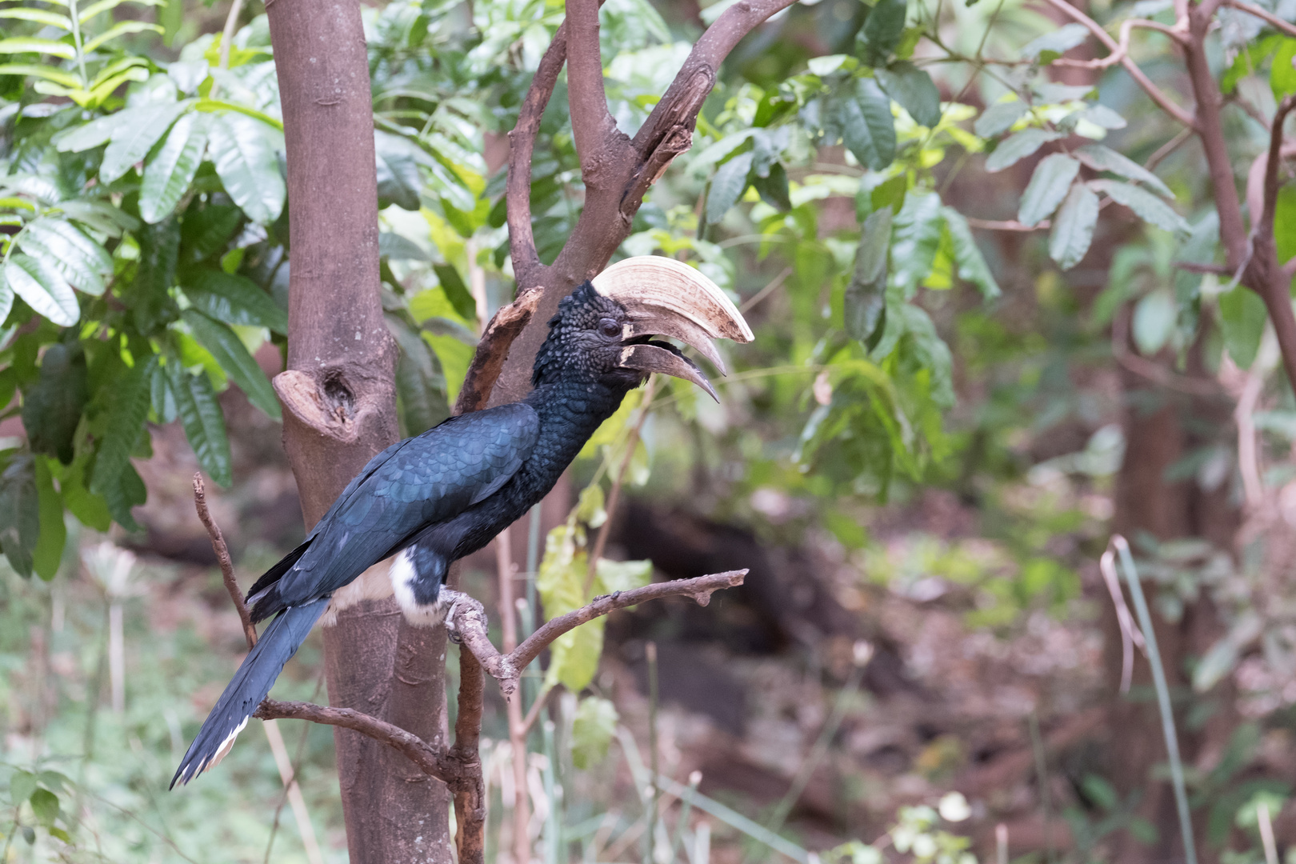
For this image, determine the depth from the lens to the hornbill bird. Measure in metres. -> 1.31 meters
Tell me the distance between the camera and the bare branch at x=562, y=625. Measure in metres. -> 1.12 meters
